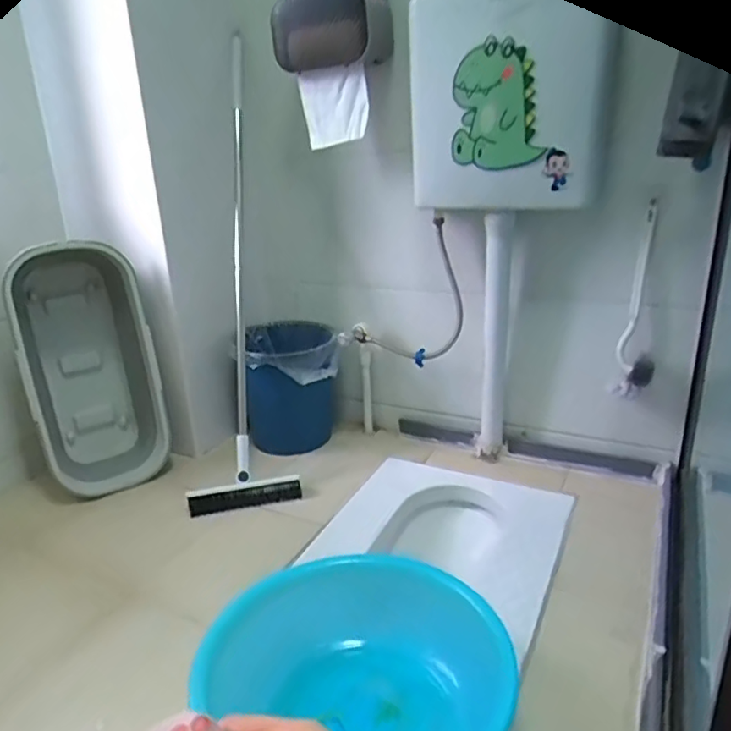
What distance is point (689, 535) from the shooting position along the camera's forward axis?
3.301ft

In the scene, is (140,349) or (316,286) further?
(316,286)

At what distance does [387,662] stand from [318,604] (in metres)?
0.121

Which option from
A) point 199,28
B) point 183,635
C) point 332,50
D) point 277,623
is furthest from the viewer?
point 199,28

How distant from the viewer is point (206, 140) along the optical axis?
1.282 meters

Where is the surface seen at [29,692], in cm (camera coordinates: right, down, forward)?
(-46.2, 44.9, 81.1)

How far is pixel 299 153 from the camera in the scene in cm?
128.1

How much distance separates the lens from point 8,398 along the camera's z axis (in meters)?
1.324

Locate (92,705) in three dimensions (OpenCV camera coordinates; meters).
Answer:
(-0.361, 0.450, 0.781)

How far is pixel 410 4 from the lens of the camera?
1.023 meters

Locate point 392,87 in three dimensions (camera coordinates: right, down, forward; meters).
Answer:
(0.053, -0.533, 1.132)

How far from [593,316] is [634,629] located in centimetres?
59.3

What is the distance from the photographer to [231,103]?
128.6cm

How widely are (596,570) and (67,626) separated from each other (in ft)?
3.024

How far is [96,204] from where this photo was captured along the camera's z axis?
1285 mm

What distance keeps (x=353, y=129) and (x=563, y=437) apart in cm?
80.0

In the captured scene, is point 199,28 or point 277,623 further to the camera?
point 199,28

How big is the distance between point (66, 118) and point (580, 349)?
1.173m

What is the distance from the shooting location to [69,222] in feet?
4.421

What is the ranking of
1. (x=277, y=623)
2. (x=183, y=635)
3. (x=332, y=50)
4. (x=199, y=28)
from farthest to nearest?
(x=199, y=28) → (x=332, y=50) → (x=183, y=635) → (x=277, y=623)

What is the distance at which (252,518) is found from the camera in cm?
121.5

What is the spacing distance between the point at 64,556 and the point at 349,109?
1.010m

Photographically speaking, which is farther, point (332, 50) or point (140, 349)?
point (140, 349)
